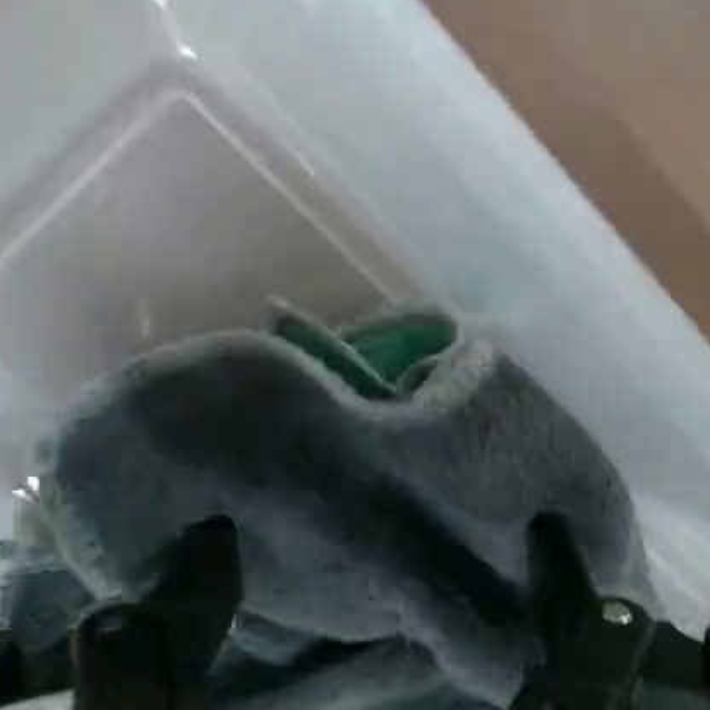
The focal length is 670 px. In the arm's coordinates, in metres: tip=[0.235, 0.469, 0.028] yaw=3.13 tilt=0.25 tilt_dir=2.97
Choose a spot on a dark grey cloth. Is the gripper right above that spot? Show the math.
Dark grey cloth: pixel (355, 477)
Going straight down, the gripper lands at: (389, 533)
Gap right in the picture ≈ -0.009 m
Gap up in the picture ≈ 0.022 m
Picture right, in the arm's axes = (cos(yaw), sin(yaw)) = (cos(3.13), sin(3.13)) = (-1.000, 0.012)
Picture up, in the arm's axes = (-sin(yaw), cos(yaw)) = (-0.012, -1.000)
Move = gap right * picture right + gap up * picture up = -0.009 * (-1.000, 0.012) + 0.022 * (-0.012, -1.000) = (0.009, -0.022) m
Target = tip + move = (0.235, 0.469) + (0.009, -0.022) = (0.244, 0.447) m
Distance to move = sqrt(0.009^2 + (-0.022)^2) = 0.024 m
Lined up (within 0.02 m)? 0.024 >= 0.02, so no
